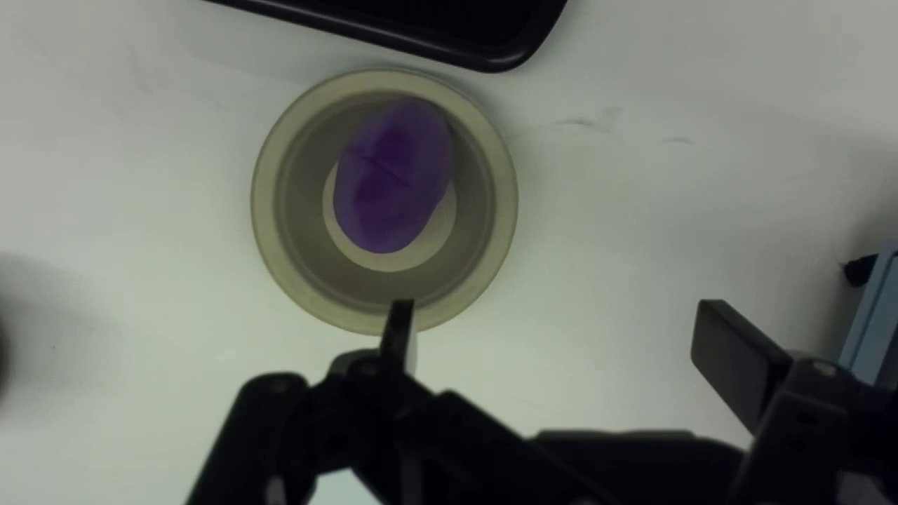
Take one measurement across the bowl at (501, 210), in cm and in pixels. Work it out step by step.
True size ≈ 15.7 cm
Edge pixels: (251, 212), (517, 190)
Apparent size = sqrt((517 - 251)^2 + (212 - 190)^2) = 267 px
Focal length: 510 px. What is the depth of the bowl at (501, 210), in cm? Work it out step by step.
Depth = focal length * true size / apparent size = 510 * 15.7 / 267 = 30.0 cm
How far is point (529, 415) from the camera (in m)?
0.36
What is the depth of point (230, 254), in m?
0.34
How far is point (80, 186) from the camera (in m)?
0.33
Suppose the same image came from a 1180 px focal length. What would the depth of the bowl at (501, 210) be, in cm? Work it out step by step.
Depth = focal length * true size / apparent size = 1180 * 15.7 / 267 = 69.4 cm
